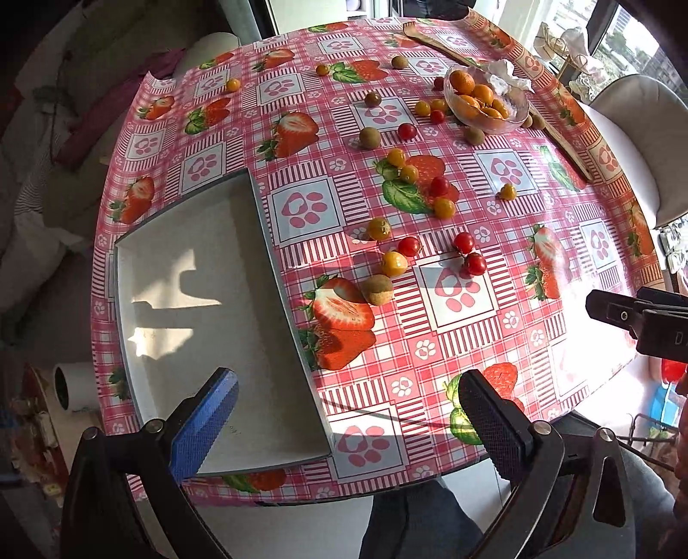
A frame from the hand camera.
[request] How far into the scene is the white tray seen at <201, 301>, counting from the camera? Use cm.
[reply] Roughly 26 centimetres.
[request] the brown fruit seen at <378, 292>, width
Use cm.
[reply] Roughly 3 centimetres.
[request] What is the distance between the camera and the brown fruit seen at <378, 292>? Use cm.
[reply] Roughly 24 centimetres.
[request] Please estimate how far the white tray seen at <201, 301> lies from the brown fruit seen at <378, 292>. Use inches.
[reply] Roughly 7 inches.
